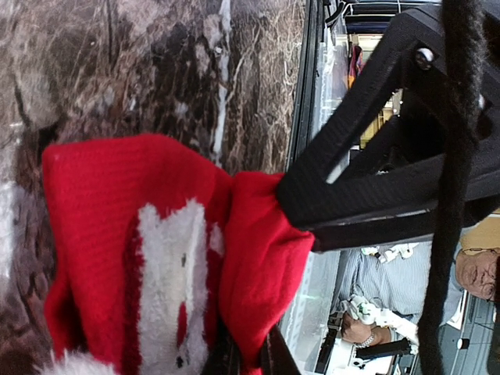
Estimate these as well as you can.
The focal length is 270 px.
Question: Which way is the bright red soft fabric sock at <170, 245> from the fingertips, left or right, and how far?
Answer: 2.0 centimeters left.

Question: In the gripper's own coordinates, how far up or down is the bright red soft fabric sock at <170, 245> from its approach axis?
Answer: 4.5 centimeters up.

